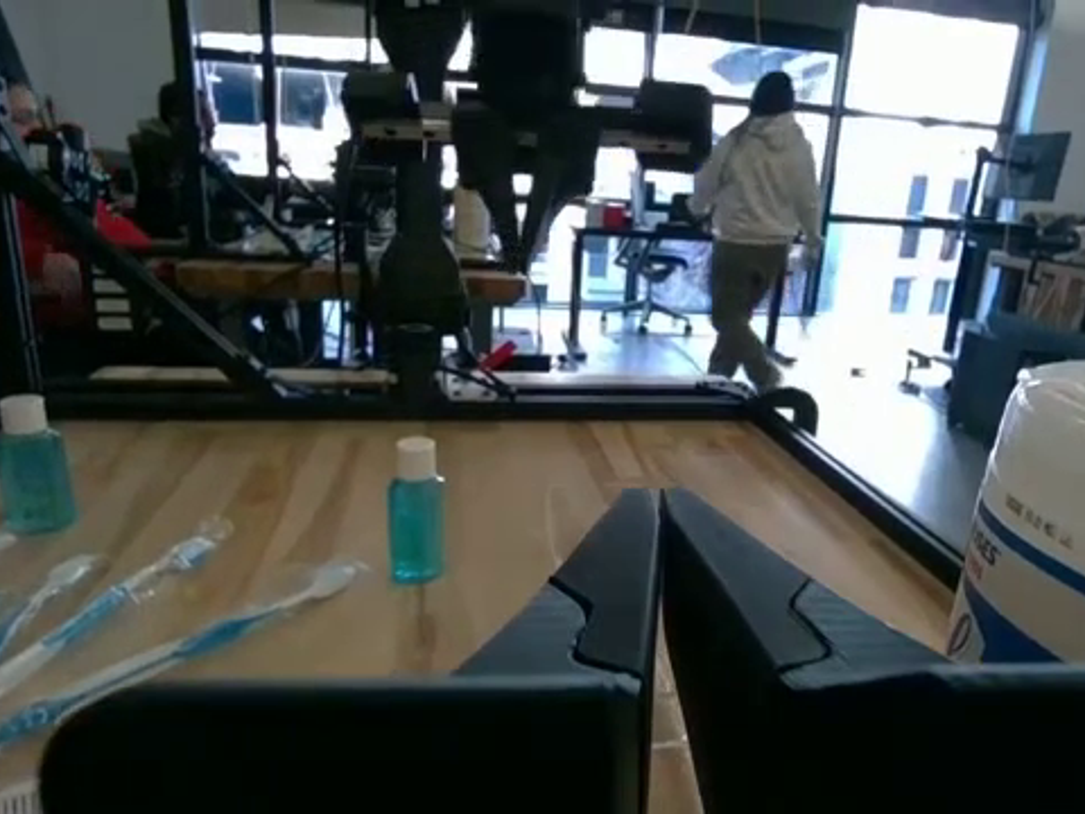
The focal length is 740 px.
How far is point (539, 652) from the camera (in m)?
0.060
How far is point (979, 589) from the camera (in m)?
0.175
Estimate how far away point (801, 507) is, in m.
0.611
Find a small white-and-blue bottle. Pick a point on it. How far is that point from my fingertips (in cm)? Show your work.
Where the fingertips would meet: at (671, 526), depth ≈ 10.9 cm
Small white-and-blue bottle: at (32, 473), depth ≈ 47.0 cm
Ahead = object depth - fingertip depth = 47.0 - 10.9 = 36.1 cm
Right of the fingertips ≈ -37.8 cm
Down from the fingertips ≈ 2.9 cm
Straight-line distance = √(ahead² + right² + down²) = √(36.1² + (-37.8)² + 2.9²) = 52.3 cm
